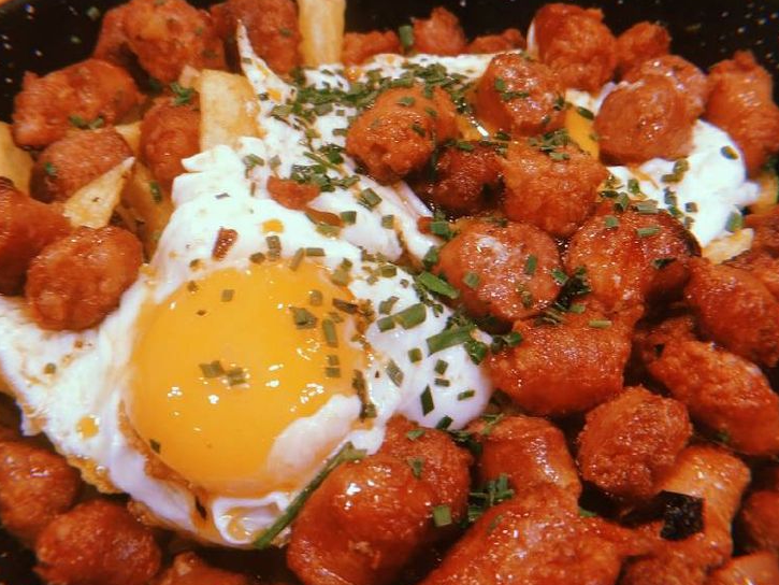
The camera sees point 683,258 at a depth of 10 inches.
From the viewpoint of this photo, the fried egg at 248,337 is 9 inches away.
From the viewpoint of this photo, point 646,94 is 11 inches away.
The distance separating point 646,94 and the fried egg at 248,337 is roughly 5 inches.
